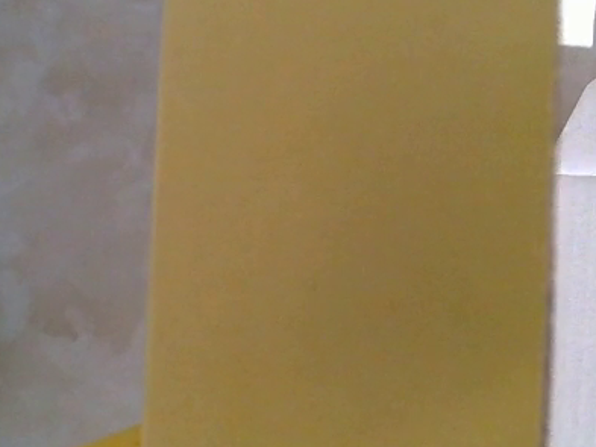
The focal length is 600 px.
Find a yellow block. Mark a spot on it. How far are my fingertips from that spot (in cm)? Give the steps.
Where the fingertips would meet: at (272, 440), depth: about 9.4 cm
Yellow block: at (354, 225), depth: about 4.6 cm
Forward = object depth - fingertip depth = 4.6 - 9.4 = -4.8 cm
Right of the fingertips: about 0.6 cm
Down from the fingertips: about -3.4 cm
Distance = sqrt(forward^2 + right^2 + down^2) = sqrt((-4.8)^2 + 0.6^2 + (-3.4)^2) = 5.9 cm
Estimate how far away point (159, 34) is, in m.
0.25
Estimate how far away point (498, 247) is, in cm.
4.5
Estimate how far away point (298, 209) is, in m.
0.05
